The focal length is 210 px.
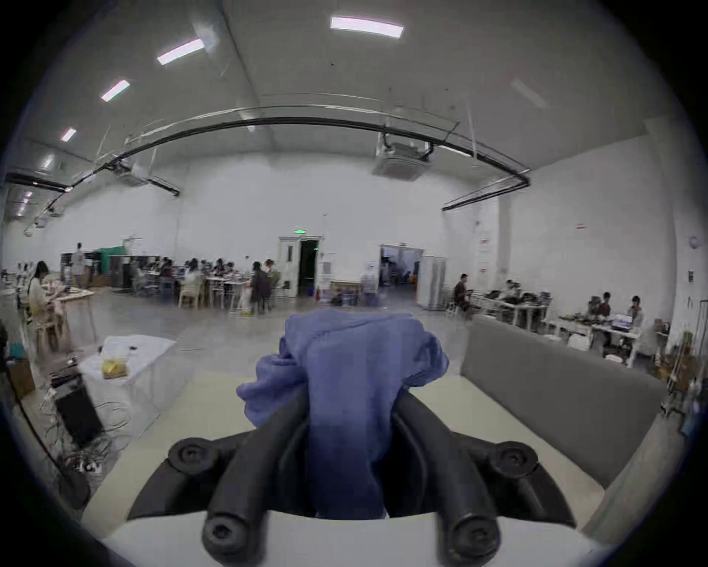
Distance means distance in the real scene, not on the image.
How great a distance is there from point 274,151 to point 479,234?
8.59 meters

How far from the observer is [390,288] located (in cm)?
824.0

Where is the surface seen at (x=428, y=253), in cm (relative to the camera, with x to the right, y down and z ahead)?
(287.3, -118.7, 770.2)

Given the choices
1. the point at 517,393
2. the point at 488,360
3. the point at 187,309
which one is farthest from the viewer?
the point at 187,309

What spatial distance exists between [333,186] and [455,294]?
5395mm

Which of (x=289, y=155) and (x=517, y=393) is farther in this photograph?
(x=289, y=155)

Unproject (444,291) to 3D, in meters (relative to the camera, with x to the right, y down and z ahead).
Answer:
(3.164, 0.254, 6.937)

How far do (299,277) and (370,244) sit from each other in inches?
109.33

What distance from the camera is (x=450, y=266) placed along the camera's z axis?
788.0cm

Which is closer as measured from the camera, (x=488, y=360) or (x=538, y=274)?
(x=488, y=360)

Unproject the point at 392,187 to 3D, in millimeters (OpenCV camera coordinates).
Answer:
(1444, -3622, 7197)

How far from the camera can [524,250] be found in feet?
19.62

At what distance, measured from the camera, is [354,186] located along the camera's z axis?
6995 mm

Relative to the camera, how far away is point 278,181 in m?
6.55

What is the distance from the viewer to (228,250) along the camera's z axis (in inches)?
256.63

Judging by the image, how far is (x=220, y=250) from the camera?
6.46 metres

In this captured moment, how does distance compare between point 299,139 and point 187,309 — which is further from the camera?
point 299,139

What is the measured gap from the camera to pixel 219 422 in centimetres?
74.3

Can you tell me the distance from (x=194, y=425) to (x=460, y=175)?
32.030 feet

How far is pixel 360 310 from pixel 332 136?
5613 millimetres

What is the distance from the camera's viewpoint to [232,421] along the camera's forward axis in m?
0.78

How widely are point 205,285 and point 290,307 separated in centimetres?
245.7

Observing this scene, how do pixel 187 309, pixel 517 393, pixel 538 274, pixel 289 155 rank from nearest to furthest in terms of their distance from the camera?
pixel 517 393 < pixel 187 309 < pixel 538 274 < pixel 289 155
